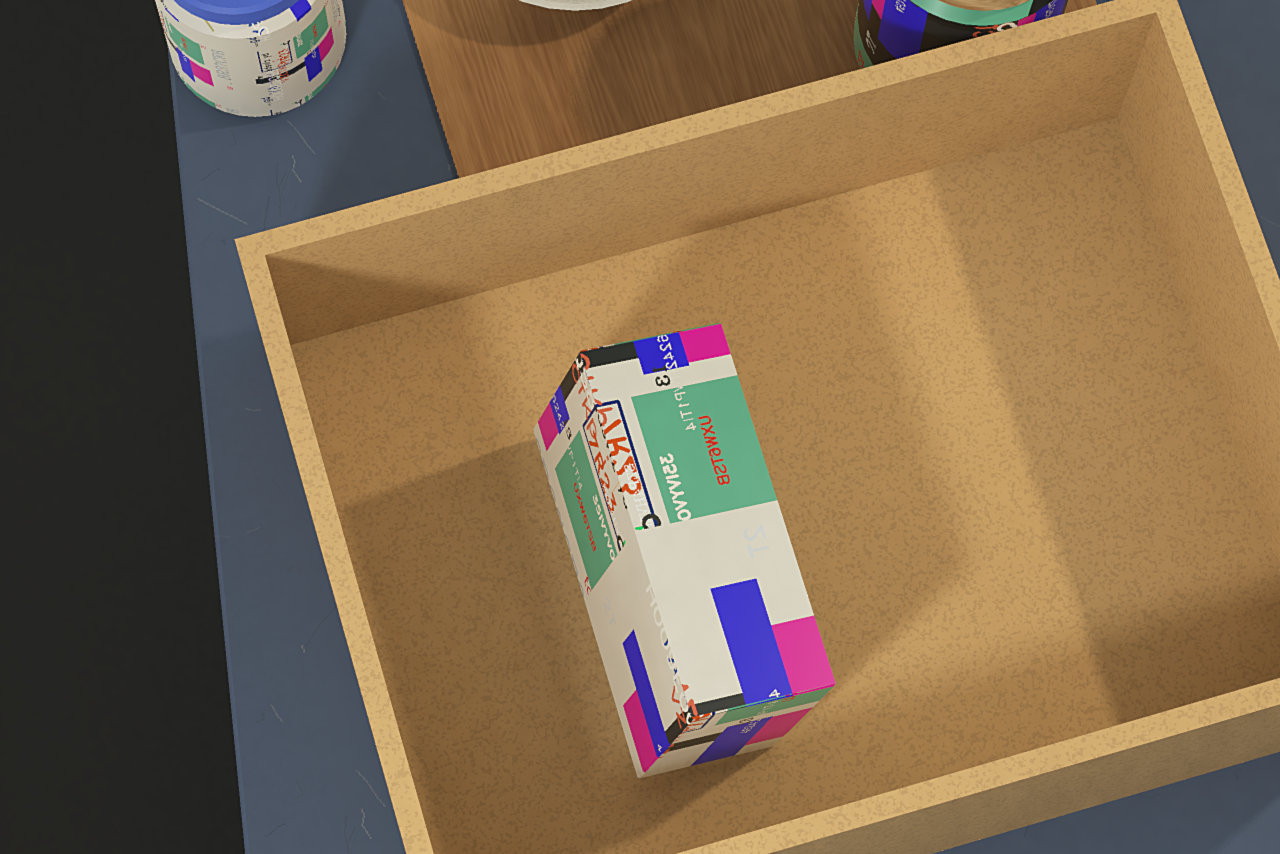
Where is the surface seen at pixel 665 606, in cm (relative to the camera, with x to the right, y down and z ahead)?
(1.0, 7.1, 145.0)

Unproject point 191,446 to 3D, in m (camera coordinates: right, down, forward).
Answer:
(-0.280, 0.012, 2.285)

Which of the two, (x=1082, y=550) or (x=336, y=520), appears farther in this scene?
(x=1082, y=550)

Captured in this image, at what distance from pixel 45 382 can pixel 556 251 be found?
800mm

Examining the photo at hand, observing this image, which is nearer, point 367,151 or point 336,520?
point 336,520

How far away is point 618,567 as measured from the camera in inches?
58.54

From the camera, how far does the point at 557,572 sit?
1.559 meters

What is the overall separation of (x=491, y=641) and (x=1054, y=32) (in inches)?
13.67

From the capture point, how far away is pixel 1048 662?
61.01 inches

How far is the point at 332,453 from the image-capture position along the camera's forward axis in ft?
5.160

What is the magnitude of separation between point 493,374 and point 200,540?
2.365ft

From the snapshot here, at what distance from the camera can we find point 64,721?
87.92 inches

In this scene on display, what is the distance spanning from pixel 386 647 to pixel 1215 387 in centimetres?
37.5

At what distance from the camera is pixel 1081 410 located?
158.2cm

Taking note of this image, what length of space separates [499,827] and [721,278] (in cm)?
26.0

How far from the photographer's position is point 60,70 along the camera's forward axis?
2358mm

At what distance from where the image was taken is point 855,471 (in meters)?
1.573

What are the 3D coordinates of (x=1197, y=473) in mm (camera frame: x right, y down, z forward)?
(240, 20, 1575)

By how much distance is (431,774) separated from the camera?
5.028ft
